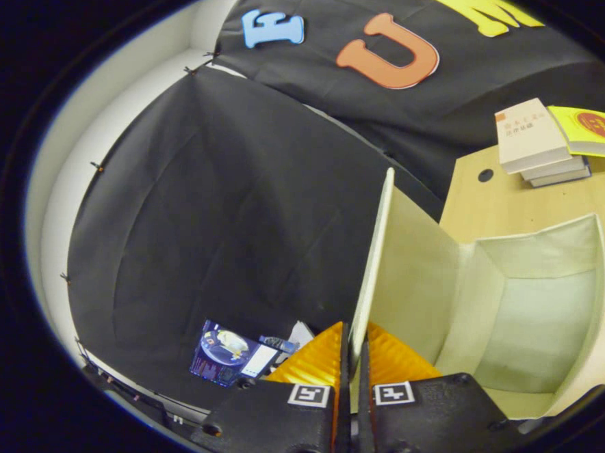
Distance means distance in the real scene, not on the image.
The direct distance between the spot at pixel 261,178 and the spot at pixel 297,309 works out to 26.7 inches.
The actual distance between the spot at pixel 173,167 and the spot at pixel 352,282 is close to 40.3 inches.
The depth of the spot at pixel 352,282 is 37.9 inches.
